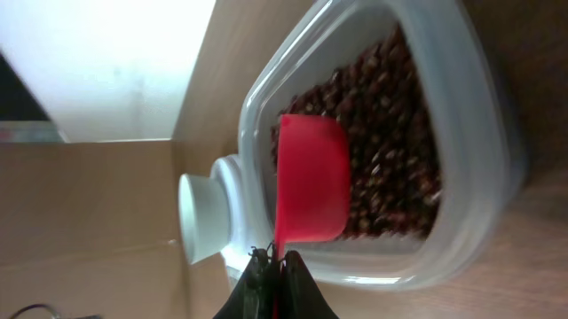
Prompt: Checking: how far is point (264, 190) from my camera right now?
A. 9.7 centimetres
B. 20.7 centimetres
C. 14.2 centimetres
D. 6.7 centimetres
Response: B

Prompt: Camera distance of point (423, 275)?
A. 15.5 centimetres
B. 4.8 centimetres
C. 27.9 centimetres
D. 8.6 centimetres
Response: D

Prompt: Please determine how far apart point (423, 275) and point (382, 112) are.
A. 15.9 centimetres
B. 34.1 centimetres
C. 7.4 centimetres
D. 3.4 centimetres
Response: C

Prompt: depth from camera for point (145, 216)
A. 19.3 centimetres
B. 109.6 centimetres
C. 34.5 centimetres
D. 61.5 centimetres
Response: B

Prompt: camera to point (101, 33) distance pls
A. 55.2 centimetres
B. 196.4 centimetres
C. 104.1 centimetres
D. 29.3 centimetres
Response: A

Prompt: Find the distance between point (145, 216) and point (524, 245).
A. 53.9 centimetres
B. 117.2 centimetres
C. 24.8 centimetres
D. 254.8 centimetres
Response: B

Prompt: What's the distance from my viewpoint to point (382, 112)?
A. 6.2 centimetres
B. 13.4 centimetres
Response: B

Prompt: How far is point (264, 190) away from point (101, 33)?
A. 55.0 centimetres
B. 33.3 centimetres
Response: A

